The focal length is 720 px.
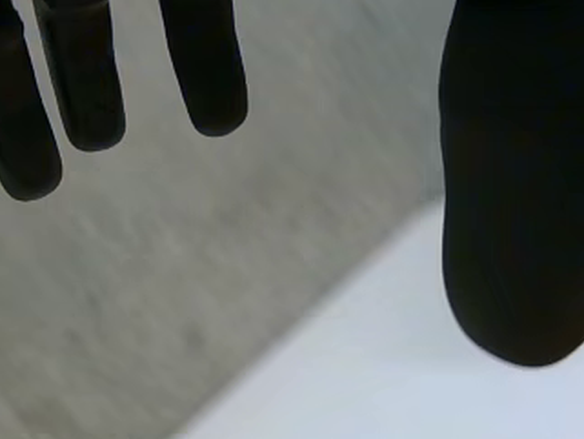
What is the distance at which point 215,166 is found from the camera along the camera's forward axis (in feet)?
2.683

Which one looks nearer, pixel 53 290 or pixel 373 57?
pixel 53 290

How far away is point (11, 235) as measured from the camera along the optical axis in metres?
0.648

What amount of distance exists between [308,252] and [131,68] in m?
0.301

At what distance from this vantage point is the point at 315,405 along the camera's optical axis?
0.626 meters

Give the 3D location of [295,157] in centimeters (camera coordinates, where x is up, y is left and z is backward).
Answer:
(7.4, -0.2, -89.8)

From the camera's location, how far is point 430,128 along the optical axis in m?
1.067

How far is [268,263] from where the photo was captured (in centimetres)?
84.1

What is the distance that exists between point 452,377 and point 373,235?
415 millimetres

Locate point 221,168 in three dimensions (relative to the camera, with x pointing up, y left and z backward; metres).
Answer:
(0.057, 0.083, -0.823)

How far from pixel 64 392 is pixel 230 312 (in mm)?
214

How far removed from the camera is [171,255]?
75.8cm

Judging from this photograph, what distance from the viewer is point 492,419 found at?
48.1cm

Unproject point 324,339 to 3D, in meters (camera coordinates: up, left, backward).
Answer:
(-0.128, -0.034, -0.765)

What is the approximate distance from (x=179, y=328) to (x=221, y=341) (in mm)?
55

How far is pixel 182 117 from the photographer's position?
2.625 ft

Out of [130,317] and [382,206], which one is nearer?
[130,317]

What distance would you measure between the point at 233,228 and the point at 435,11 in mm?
511

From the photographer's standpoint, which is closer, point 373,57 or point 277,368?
point 277,368

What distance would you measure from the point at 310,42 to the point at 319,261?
28.0cm

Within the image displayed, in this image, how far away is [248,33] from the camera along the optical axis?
881 millimetres
